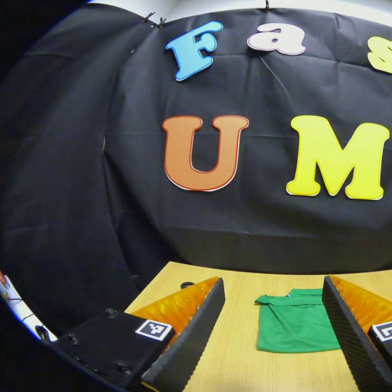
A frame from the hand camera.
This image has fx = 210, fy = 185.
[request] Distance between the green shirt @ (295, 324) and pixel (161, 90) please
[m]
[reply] 1.003 m
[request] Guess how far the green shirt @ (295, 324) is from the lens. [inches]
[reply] 15.4 in.
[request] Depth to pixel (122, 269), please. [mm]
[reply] Maybe 821 mm.
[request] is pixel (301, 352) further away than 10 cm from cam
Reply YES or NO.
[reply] YES
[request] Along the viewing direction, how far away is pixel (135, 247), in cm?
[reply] Close to 84.3 cm.
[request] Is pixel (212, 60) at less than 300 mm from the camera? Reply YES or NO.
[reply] NO
